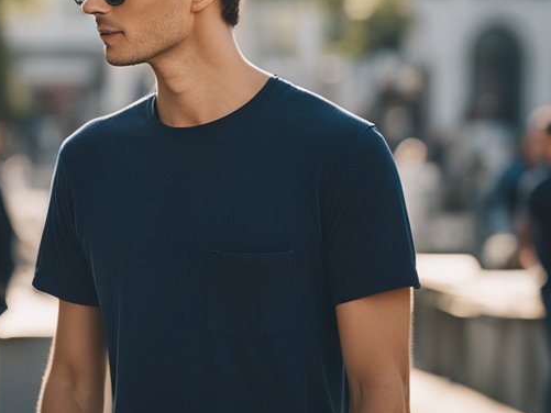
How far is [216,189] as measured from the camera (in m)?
3.25

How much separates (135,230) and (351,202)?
1.24 ft

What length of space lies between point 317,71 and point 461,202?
22.9 m

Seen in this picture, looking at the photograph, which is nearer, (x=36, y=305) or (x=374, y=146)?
(x=374, y=146)

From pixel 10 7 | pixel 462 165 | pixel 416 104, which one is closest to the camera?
pixel 462 165

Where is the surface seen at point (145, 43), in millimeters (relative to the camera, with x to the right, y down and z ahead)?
(-223, -281, 3350)

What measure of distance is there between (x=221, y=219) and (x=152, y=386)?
0.30 m

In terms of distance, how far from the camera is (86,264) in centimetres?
349

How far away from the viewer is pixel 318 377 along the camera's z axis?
322cm

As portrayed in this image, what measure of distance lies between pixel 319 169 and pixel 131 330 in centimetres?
42

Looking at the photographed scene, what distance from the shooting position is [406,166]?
1373 inches

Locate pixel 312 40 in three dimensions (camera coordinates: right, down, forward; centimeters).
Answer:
(99, -445, 5225)

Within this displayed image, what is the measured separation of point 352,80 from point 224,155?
58.9 metres

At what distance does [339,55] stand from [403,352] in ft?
164

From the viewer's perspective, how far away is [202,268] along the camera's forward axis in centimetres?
324

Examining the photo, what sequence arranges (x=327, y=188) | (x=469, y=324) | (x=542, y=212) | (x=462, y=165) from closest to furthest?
(x=327, y=188), (x=542, y=212), (x=469, y=324), (x=462, y=165)

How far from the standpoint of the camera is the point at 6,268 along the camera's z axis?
8.08 meters

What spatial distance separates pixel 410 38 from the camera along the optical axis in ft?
198

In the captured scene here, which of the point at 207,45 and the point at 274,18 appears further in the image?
the point at 274,18

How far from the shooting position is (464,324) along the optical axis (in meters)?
15.3

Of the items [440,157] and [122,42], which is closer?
[122,42]

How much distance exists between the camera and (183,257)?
3255mm

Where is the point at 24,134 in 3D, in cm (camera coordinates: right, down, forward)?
(-928, -267, 7188)
